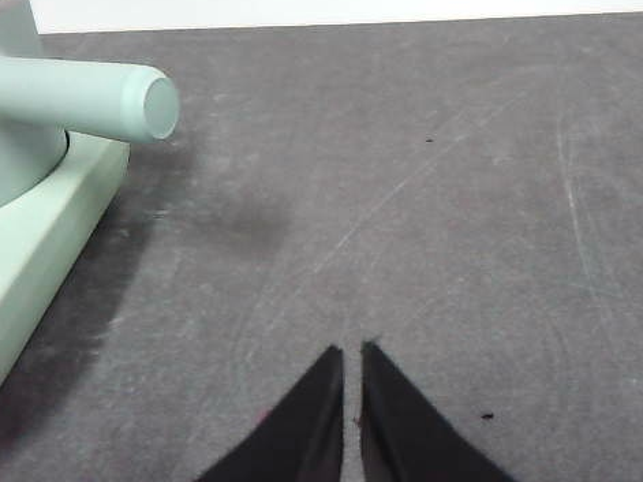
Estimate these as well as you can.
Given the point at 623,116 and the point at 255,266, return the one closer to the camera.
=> point at 255,266
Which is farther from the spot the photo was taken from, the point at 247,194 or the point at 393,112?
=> point at 393,112
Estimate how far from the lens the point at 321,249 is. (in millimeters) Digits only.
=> 348
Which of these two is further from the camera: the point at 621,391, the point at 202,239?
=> point at 202,239
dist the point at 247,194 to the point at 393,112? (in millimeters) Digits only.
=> 157
